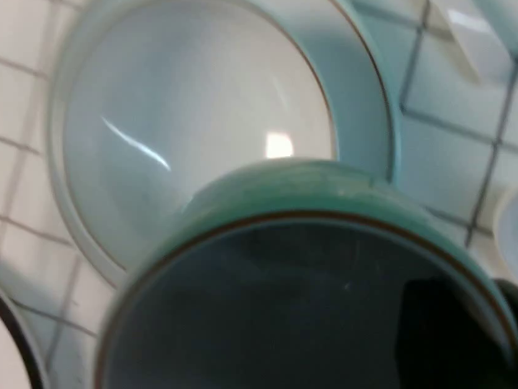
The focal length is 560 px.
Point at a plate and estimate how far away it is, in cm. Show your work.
Pixel: (189, 100)
Edges: (48, 150), (365, 33)
Size in the image = √((365 − 48)² + (150 − 33)²) = 338 px
True size ≈ 17.0 cm
Distance = focal length × true size ÷ size in the image = 560 × 17.0 ÷ 338 = 28.2 cm
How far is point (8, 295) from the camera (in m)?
0.311
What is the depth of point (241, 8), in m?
0.246
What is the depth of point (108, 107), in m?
0.284
